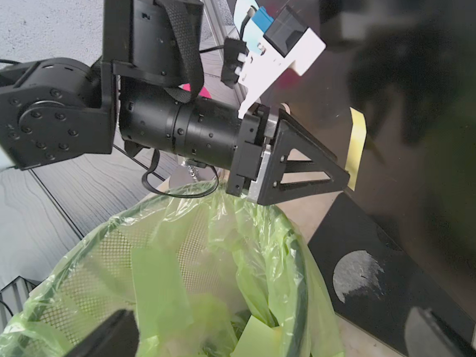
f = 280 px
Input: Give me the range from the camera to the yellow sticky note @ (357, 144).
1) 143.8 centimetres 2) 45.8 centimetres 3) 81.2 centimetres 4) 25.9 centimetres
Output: 4
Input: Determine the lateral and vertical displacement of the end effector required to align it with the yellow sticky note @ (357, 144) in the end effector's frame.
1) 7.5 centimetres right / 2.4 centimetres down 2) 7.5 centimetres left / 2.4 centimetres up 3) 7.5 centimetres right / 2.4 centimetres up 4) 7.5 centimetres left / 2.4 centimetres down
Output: 1
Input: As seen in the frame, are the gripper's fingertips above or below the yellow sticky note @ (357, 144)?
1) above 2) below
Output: 2
